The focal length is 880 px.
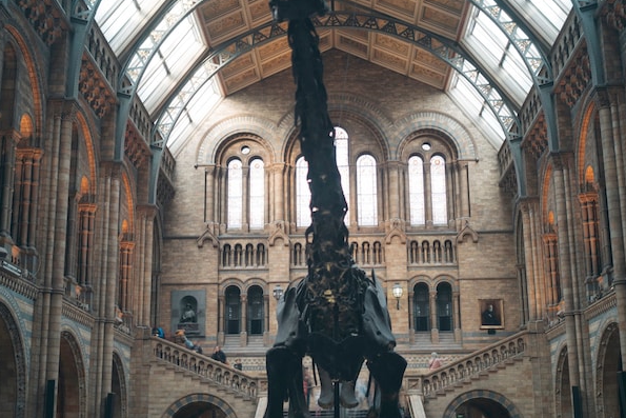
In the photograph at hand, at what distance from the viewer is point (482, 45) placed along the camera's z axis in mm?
34705

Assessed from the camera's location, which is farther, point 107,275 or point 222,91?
point 222,91

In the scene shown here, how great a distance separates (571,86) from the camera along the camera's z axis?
28076 mm

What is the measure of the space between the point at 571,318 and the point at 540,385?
5.03 m

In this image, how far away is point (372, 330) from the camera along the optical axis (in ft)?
35.3

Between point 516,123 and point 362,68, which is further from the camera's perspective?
point 362,68

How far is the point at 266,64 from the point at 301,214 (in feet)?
23.8

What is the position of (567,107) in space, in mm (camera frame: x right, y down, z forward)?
(8560, -3393, 29436)

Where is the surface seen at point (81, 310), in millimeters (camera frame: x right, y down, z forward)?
(-7078, 3091, 26765)

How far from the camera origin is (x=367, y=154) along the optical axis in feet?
137

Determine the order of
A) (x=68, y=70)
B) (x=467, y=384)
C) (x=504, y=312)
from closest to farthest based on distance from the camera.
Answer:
(x=68, y=70) → (x=467, y=384) → (x=504, y=312)

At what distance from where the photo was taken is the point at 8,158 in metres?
22.3

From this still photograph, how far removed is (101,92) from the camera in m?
28.9

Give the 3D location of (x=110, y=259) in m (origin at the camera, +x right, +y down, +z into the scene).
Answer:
(-6.78, 1.70, 29.41)

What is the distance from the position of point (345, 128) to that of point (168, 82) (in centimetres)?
963

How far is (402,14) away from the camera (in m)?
36.5

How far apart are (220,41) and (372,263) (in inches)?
464

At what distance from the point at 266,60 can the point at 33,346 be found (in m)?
22.0

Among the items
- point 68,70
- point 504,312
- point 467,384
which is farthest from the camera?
point 504,312

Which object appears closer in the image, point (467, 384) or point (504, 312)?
point (467, 384)

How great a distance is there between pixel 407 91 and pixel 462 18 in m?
8.00

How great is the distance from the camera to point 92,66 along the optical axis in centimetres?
2725

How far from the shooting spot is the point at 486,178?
40629 mm
